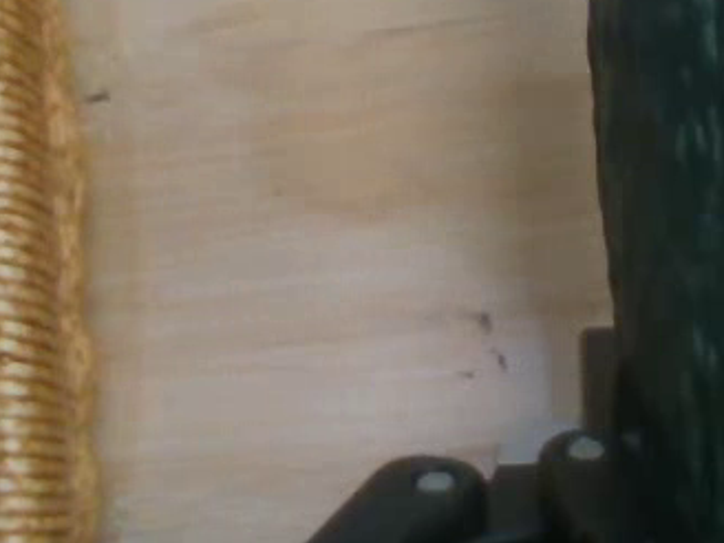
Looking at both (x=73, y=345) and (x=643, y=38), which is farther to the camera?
(x=73, y=345)

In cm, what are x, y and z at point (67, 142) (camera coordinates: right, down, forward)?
(-5.3, -2.4, 24.8)

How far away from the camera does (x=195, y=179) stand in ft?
0.927

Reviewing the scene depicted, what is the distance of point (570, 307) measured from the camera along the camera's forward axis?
260 mm

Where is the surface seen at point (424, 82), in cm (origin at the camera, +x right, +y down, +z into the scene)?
(1.3, -3.9, 27.3)

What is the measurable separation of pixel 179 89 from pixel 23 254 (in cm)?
8.2

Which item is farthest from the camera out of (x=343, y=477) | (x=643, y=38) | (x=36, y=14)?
(x=343, y=477)

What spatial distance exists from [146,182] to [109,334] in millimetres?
32

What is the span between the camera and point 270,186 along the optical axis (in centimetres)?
27.9

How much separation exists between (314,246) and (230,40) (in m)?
0.049

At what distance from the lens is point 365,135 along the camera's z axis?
0.275 metres

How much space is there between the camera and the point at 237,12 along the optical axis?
11.23 inches

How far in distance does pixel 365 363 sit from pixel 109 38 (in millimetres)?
90

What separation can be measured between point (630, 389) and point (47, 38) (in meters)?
0.128

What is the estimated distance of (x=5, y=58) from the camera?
0.712 ft

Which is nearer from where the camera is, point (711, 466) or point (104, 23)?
point (711, 466)

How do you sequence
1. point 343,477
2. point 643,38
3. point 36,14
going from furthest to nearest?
point 343,477 → point 36,14 → point 643,38

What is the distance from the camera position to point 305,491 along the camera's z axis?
0.881ft

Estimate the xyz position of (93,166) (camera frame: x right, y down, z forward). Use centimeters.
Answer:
(-5.6, -2.2, 28.8)

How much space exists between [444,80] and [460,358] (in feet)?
0.188

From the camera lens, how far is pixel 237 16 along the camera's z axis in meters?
0.285

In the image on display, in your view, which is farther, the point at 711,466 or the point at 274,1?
the point at 274,1

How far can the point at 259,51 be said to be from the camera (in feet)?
0.928
